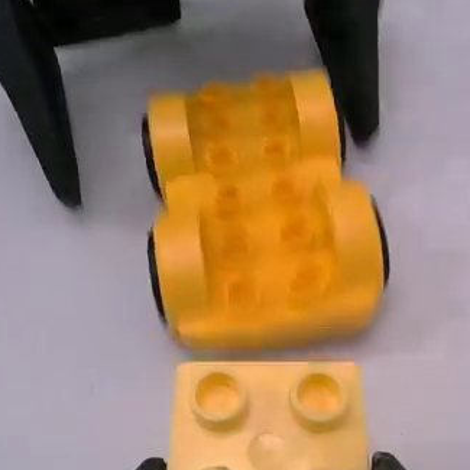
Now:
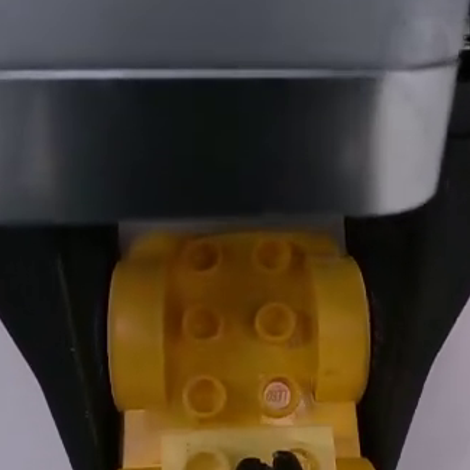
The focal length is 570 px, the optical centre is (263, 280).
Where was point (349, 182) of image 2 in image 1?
moved
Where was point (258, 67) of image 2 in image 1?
moved
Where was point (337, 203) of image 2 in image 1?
moved
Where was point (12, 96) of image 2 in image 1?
moved
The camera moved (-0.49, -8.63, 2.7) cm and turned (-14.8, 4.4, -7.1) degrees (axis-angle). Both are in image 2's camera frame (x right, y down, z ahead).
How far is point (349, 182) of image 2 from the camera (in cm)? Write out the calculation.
In image 1: it moved, so can't triangulate
Depth by eye ≈ 5.3 cm
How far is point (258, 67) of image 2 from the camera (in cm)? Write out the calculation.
In image 1: it moved, so can't triangulate
Depth by eye ≈ 4.7 cm
